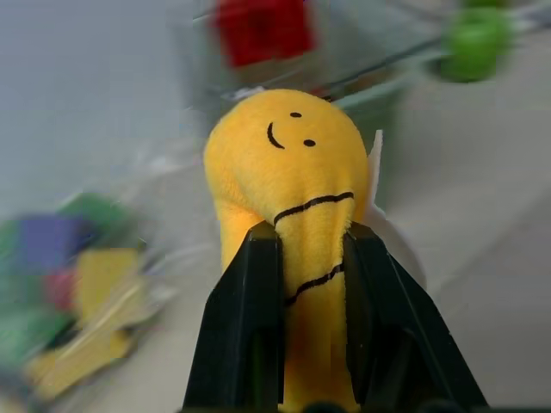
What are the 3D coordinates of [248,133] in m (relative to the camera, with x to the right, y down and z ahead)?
(-0.008, -0.022, 0.099)

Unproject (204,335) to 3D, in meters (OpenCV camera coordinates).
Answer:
(-0.013, 0.023, 0.062)

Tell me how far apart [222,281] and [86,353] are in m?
0.287

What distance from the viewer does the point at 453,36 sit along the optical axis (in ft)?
1.278

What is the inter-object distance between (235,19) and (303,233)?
0.230 metres

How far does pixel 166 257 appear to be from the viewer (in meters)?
0.333

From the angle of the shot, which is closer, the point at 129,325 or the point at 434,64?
the point at 129,325

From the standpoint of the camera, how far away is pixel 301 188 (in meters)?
0.087

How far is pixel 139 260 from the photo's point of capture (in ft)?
1.032

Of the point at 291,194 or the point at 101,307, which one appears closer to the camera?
the point at 291,194

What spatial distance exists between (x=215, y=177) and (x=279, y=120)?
0.086 feet

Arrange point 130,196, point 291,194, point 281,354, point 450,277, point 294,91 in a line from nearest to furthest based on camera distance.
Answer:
point 281,354 → point 291,194 → point 294,91 → point 450,277 → point 130,196

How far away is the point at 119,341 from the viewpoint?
0.975 ft

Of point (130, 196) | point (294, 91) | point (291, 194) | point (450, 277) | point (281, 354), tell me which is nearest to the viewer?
point (281, 354)

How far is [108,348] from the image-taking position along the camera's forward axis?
0.957 ft

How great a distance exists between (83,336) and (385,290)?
0.307 meters

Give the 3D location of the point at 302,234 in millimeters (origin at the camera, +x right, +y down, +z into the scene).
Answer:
(7, 6, 84)

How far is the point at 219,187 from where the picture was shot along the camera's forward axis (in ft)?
0.342

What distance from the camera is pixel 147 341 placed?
0.304 metres

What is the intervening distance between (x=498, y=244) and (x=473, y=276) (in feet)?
0.119

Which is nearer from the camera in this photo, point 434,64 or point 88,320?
point 88,320

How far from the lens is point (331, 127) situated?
0.101 meters

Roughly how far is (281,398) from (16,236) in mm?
360
